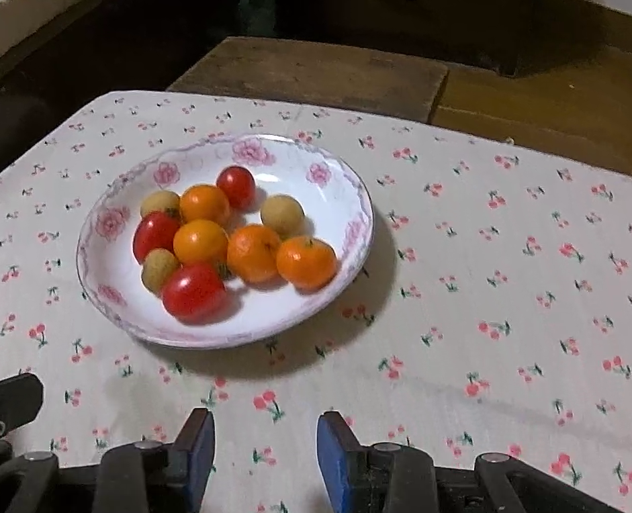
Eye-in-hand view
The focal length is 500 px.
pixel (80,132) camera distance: 44.6 centimeters
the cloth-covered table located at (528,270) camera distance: 30.3 centimeters
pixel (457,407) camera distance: 24.5 centimeters
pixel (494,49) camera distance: 96.2 centimeters
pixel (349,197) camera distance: 31.9 centimeters
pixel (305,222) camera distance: 33.1 centimeters
